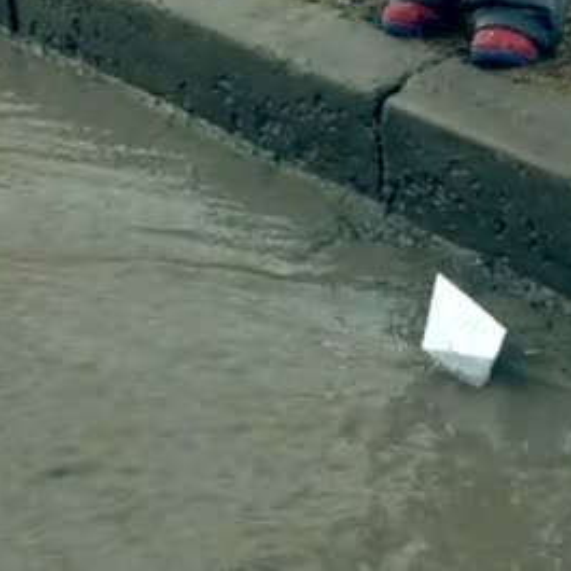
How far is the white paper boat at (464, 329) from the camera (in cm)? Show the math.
Edges: (438, 272), (481, 386)
Physical size ≈ 19.4 cm
Size in the image = √((481 - 438)² + (386 - 272)²) = 122 px
Focal length ≈ 2410 px
Depth = focal length × physical size / size in the image = 2410 × 19.4 / 122 = 383.2 cm
